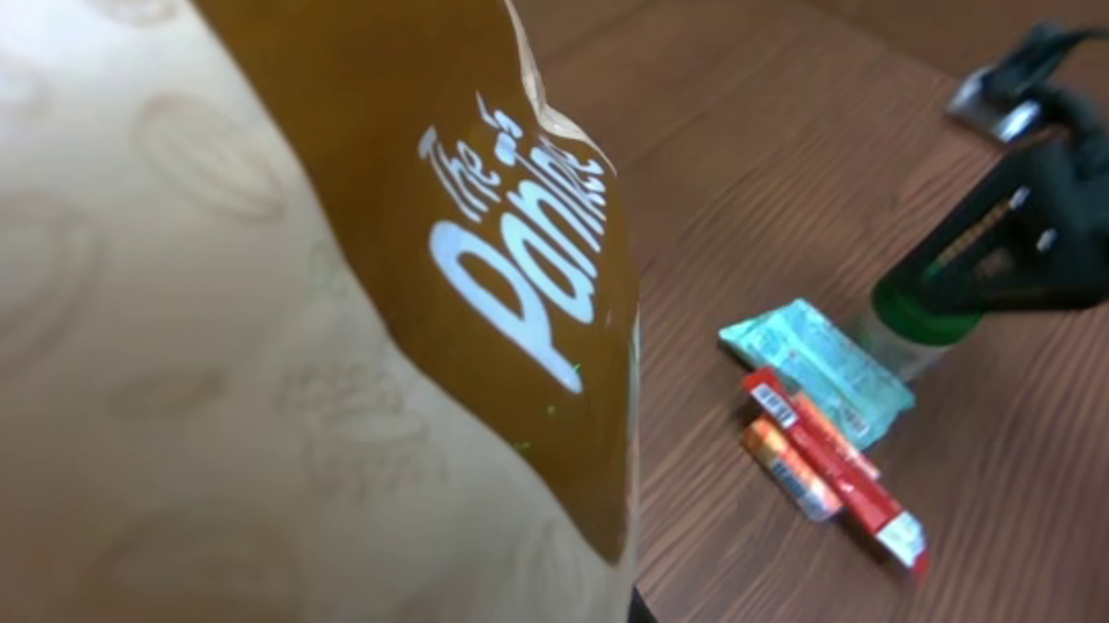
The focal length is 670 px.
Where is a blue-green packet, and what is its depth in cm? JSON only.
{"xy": [791, 340], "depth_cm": 51.2}
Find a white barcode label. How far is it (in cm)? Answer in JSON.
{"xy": [777, 407], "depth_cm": 46.4}
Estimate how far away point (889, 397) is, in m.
0.50
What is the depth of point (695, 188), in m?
0.64
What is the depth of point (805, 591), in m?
0.43
